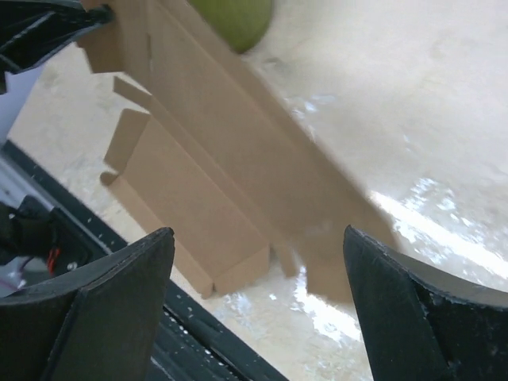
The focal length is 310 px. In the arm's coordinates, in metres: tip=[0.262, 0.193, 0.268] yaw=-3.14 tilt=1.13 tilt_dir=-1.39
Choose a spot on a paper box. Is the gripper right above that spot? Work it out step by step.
Paper box: pixel (216, 164)
Where the gripper would land: (332, 251)
Gap right in the image: about -0.097 m
Gap up in the image: about 0.085 m
Image right, in the arm's axes = (cos(yaw), sin(yaw)) = (cos(-3.14), sin(-3.14)) = (-1.000, -0.002)
Image up, in the arm's axes = (-sin(yaw), cos(yaw)) = (0.002, -1.000)
Move = gap right * image right + gap up * image up = -0.097 * (-1.000, -0.002) + 0.085 * (0.002, -1.000) = (0.097, -0.085) m
Goal = tip + move = (0.262, 0.193) + (0.097, -0.085) = (0.359, 0.108) m
Distance to move = sqrt(0.097^2 + (-0.085)^2) = 0.129 m
Lined up (within 0.02 m)? 0.129 >= 0.02, so no
